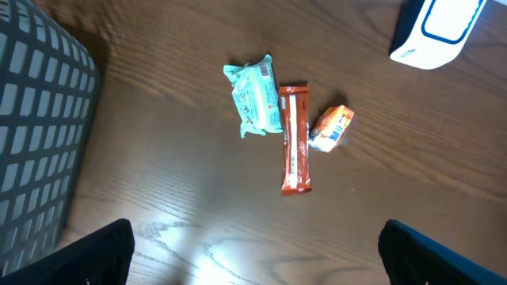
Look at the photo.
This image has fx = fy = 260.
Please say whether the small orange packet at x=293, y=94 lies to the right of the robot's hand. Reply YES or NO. YES
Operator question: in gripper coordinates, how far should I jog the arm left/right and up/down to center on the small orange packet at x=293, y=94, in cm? 6.1 cm right, then 4.0 cm down
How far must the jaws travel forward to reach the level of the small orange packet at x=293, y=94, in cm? 33.3 cm
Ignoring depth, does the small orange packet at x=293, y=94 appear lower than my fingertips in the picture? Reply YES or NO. NO
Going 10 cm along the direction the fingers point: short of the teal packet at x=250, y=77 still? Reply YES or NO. YES
